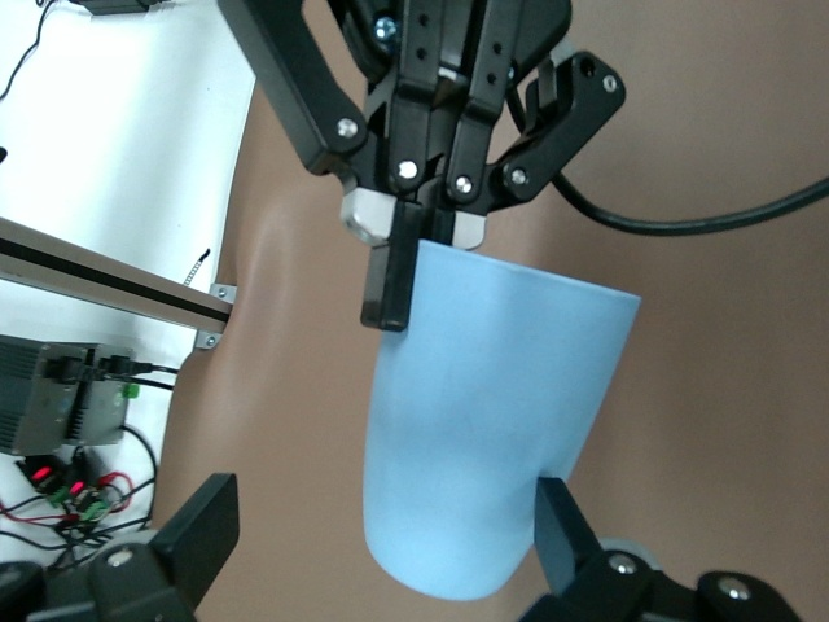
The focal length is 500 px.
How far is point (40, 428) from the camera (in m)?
0.538
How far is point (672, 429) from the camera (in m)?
0.450
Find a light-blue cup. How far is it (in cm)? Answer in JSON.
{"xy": [490, 388], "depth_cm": 14.0}
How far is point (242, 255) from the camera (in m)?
0.605
